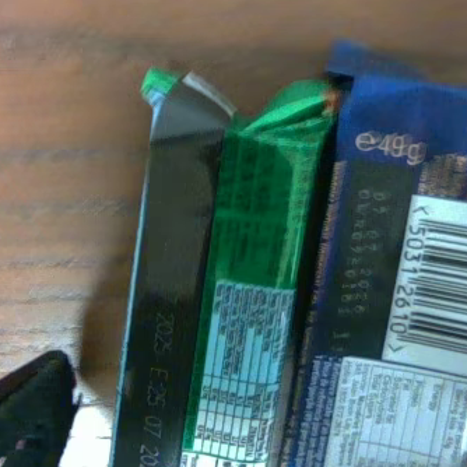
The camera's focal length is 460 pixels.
[request] Is the blue packet seen at x=434, y=139 the wrong answer to 'which is more to the left in this image, the blue packet seen at x=434, y=139 or the green snack packet seen at x=276, y=140?'
Return JSON.
[reply] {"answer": "yes"}
[request] Imagine looking back at the camera from the far side of the scene. Would the green snack packet seen at x=276, y=140 be on your right or left compared to the blue packet seen at x=434, y=139? Return JSON.
[reply] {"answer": "right"}
